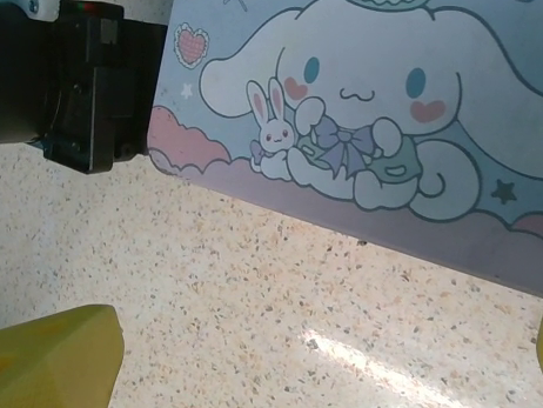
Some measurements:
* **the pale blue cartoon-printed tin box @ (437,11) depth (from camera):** 123 mm
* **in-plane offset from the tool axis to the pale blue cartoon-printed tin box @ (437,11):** 29 mm to the right, then 53 mm up
